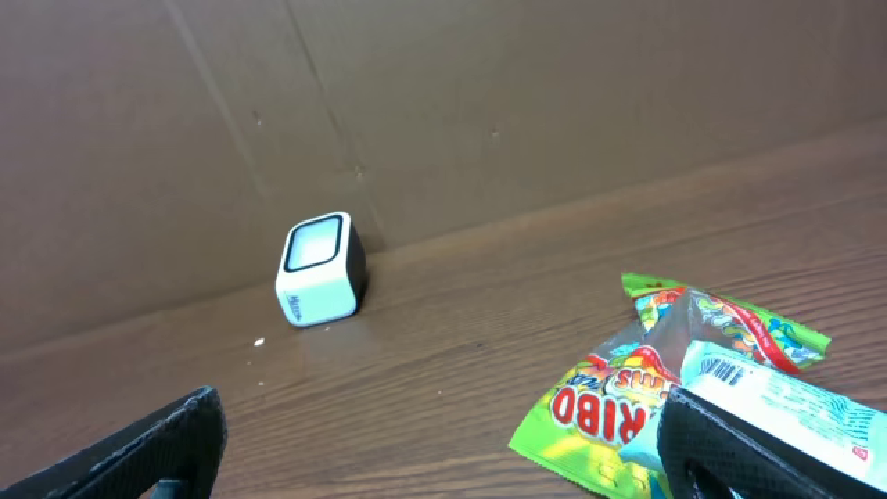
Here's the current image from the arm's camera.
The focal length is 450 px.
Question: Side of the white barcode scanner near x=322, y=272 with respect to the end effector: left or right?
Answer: Easy: left.

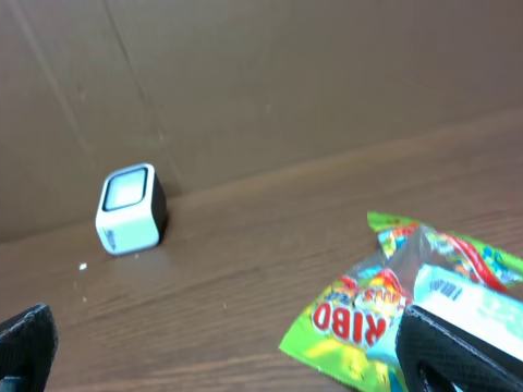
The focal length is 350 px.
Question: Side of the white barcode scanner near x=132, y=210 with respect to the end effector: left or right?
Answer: Easy: left.

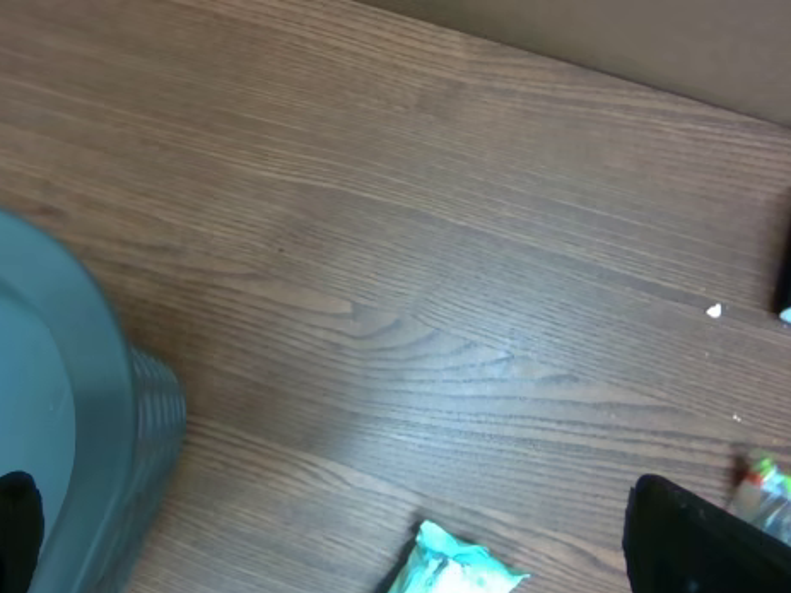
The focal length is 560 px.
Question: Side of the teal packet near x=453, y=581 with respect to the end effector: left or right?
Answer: Easy: right.

